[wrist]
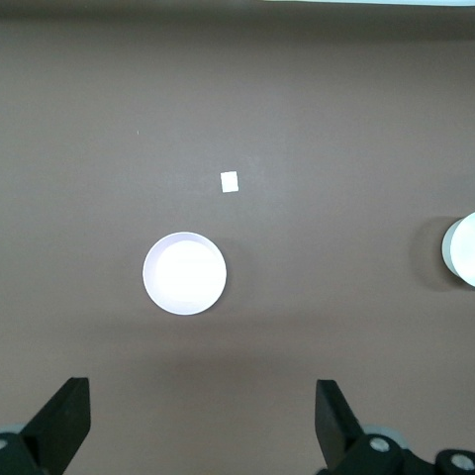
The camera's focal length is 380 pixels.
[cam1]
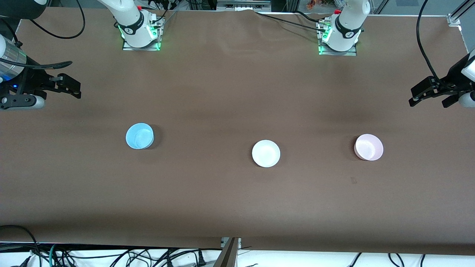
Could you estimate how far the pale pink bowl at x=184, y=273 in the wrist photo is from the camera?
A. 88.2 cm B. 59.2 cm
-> B
